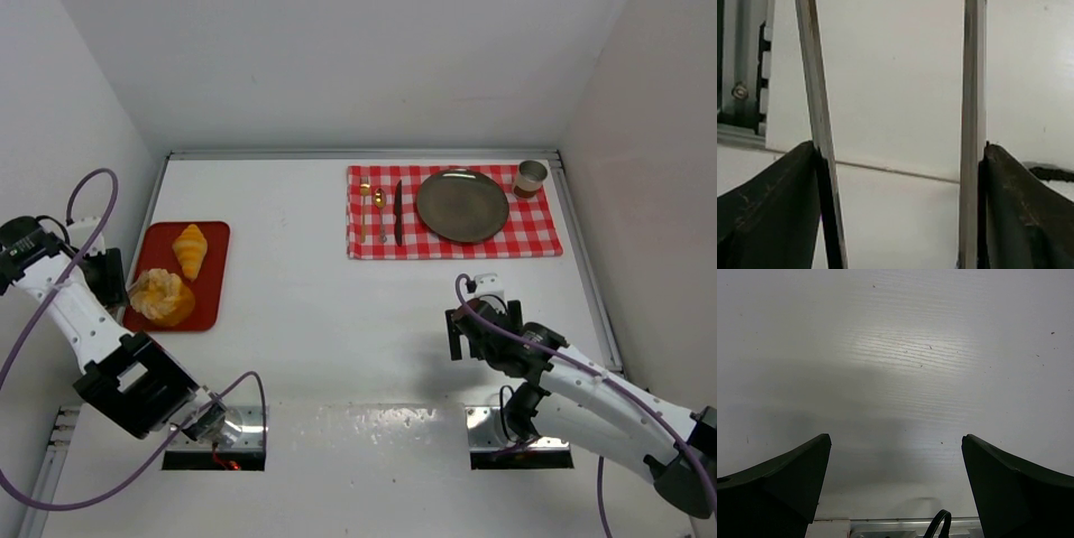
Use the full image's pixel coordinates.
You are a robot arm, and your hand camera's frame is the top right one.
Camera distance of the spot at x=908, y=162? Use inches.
Approximately 15.1 inches.

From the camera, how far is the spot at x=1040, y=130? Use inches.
Approximately 14.3 inches.

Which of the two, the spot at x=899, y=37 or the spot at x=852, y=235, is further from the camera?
The spot at x=852, y=235.

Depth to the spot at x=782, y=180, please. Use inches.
Approximately 4.5 inches.

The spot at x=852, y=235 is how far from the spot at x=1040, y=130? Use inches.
Approximately 6.7 inches.

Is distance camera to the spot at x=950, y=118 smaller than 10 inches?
No.

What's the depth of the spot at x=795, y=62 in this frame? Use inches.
Approximately 13.7 inches.

